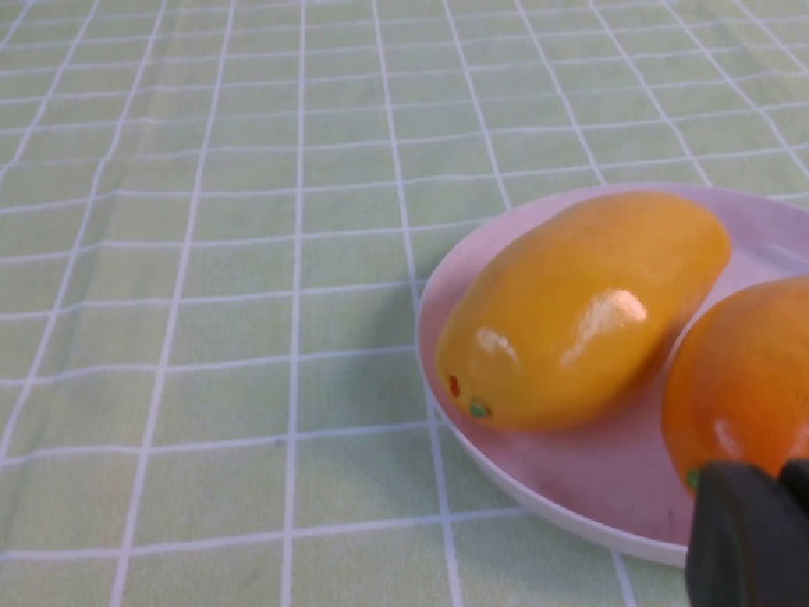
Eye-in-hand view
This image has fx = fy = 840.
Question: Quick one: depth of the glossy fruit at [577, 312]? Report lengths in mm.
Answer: The glossy fruit at [577, 312] sits 248 millimeters from the camera.

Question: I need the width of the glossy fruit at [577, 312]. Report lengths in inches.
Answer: Edge to edge, the glossy fruit at [577, 312] spans 2.4 inches.

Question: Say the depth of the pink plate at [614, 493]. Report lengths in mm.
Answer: From where the picture was taken, the pink plate at [614, 493] is about 262 millimeters away.

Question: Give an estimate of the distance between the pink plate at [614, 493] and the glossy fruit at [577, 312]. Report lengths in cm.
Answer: The 3D distance between the pink plate at [614, 493] and the glossy fruit at [577, 312] comes to 5.9 centimeters.

